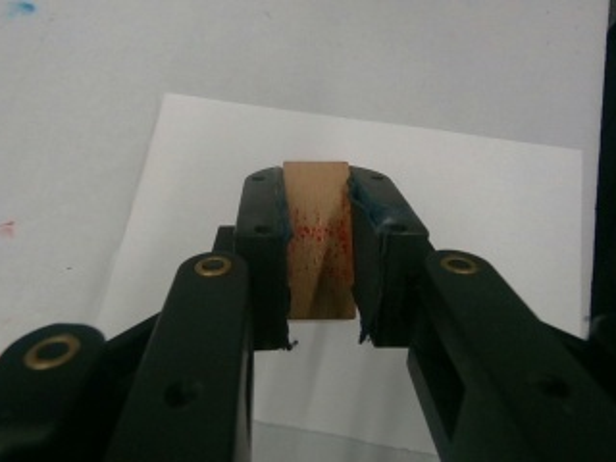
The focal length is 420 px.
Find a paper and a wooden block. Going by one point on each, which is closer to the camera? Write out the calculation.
Paper: at (491, 189), depth ~ 13.9 cm
Wooden block: at (318, 249), depth ~ 10.5 cm
Compare the depths: 10.5 < 13.9
Closer to the camera: wooden block
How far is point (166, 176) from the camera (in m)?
0.148
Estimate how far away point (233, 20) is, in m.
0.162
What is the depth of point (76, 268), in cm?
14.2
